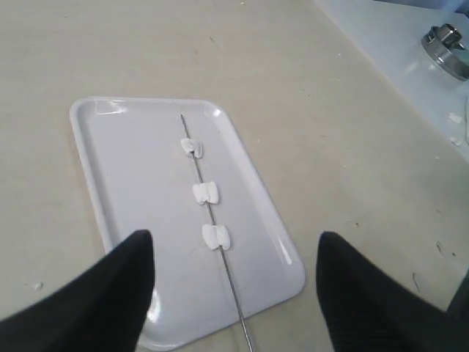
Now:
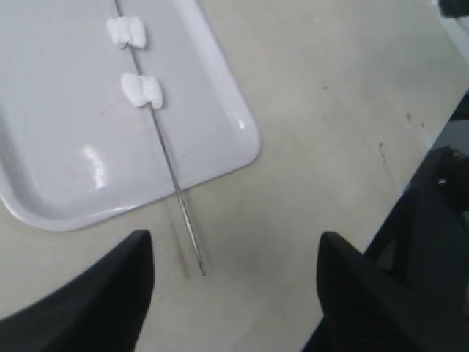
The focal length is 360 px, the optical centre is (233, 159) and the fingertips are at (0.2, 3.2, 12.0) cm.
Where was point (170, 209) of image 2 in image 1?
[236, 334]
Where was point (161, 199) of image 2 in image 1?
[229, 326]
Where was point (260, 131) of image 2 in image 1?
[304, 266]
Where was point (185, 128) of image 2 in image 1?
[246, 265]
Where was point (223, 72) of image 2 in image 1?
[273, 217]
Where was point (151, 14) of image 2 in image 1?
[221, 177]
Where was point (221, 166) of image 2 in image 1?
[275, 296]
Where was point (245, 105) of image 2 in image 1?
[291, 244]
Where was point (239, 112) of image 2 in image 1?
[287, 250]
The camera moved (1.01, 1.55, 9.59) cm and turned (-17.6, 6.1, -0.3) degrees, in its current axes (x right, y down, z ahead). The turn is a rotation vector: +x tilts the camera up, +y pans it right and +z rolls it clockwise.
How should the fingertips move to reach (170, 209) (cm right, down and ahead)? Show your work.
Same point in image 1: (236, 334)
Lens distortion: small
Corrected for the turn = (236, 334) rotated by (17.6, -6.1, 0.3) degrees = (198, 212)
Parallax in x = 198 - 170 = 28 px
Pixels from centre = 198 - 233 = -35 px
Depth = (focal length × move right - pixels from centre × move ahead) / parallax = (360 × 1.01 - (-35) × 9.59) / 28 = (363.6 - (-335.65)) / 28 = 699.25 / 28 = 25.0 cm
Right of the camera = (x - centre x) × depth / focal length = (170 - 233) × 25.0 / 360 = -4.4 cm
Down from the camera = (y - centre y) × depth / focal length = (209 - 159) × 25.0 / 360 = 3.5 cm
Offset = (right, down, depth) - fingertips = (-4.4, 3.5, 25.0) - (0.2, 3.2, 12.0) = (-4.6, 0.3, 13.0) cm
Is that point where the fingertips would close? no
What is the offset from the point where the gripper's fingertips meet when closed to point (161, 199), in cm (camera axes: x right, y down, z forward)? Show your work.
Same point in image 1: (229, 326)
Lens distortion: small
Corrected for the turn = (229, 326) rotated by (17.6, -6.1, 0.3) degrees = (192, 205)
Parallax in x = 192 - 161 = 31 px
Pixels from centre = 192 - 233 = -41 px
Depth = (focal length × move right - pixels from centre × move ahead) / parallax = (360 × 1.01 - (-41) × 9.59) / 31 = (363.6 - (-393.19)) / 31 = 756.79 / 31 = 24.4 cm
Right of the camera = (x - centre x) × depth / focal length = (161 - 233) × 24.4 / 360 = -4.9 cm
Down from the camera = (y - centre y) × depth / focal length = (199 - 159) × 24.4 / 360 = 2.7 cm
Offset = (right, down, depth) - fingertips = (-4.9, 2.7, 24.4) - (0.2, 3.2, 12.0) = (-5.1, -0.5, 12.4) cm
Is that point where the fingertips would close? no
